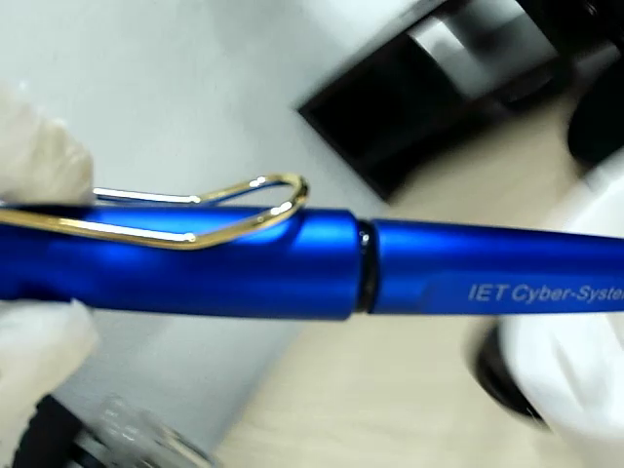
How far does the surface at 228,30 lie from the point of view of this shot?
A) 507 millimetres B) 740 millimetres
A
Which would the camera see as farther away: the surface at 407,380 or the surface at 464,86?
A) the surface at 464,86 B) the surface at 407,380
A
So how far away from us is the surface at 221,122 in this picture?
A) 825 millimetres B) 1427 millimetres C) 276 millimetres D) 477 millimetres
D
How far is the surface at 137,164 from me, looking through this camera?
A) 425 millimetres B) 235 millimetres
A
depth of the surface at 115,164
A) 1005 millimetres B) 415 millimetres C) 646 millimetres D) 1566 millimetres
B
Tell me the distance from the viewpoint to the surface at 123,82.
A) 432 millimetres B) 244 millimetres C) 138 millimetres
A
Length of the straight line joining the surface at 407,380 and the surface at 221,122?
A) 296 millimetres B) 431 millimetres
A
